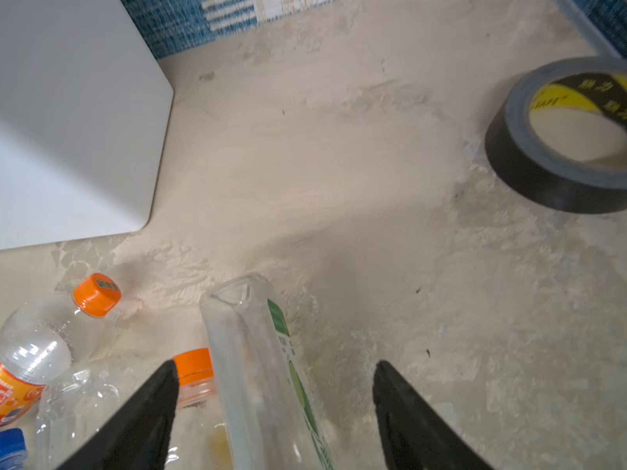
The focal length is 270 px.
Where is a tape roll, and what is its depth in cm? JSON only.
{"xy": [587, 183], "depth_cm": 16.3}
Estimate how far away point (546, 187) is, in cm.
17.9
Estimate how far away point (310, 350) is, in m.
0.192
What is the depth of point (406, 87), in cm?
26.1
